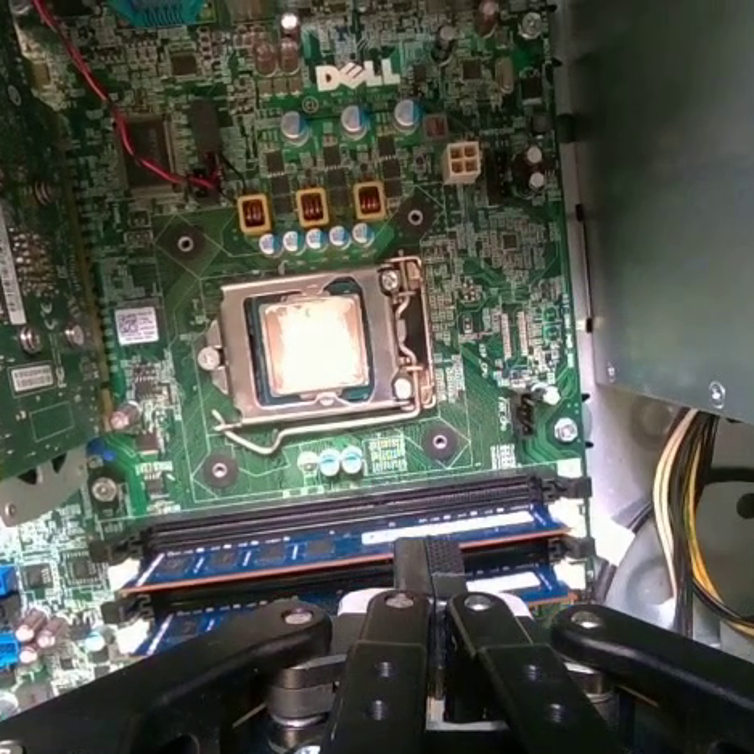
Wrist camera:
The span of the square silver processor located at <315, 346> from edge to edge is 3.3 cm.
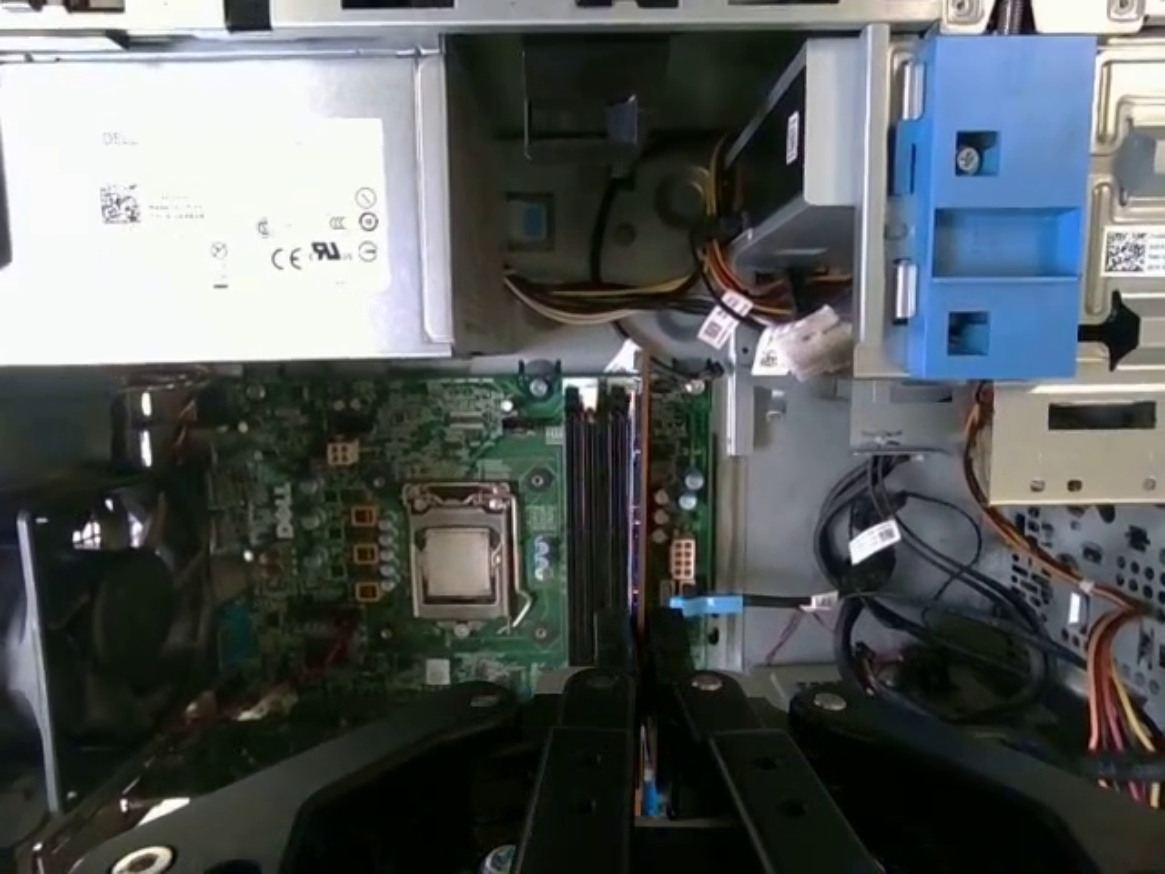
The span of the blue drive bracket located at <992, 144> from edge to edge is 4.5 cm.
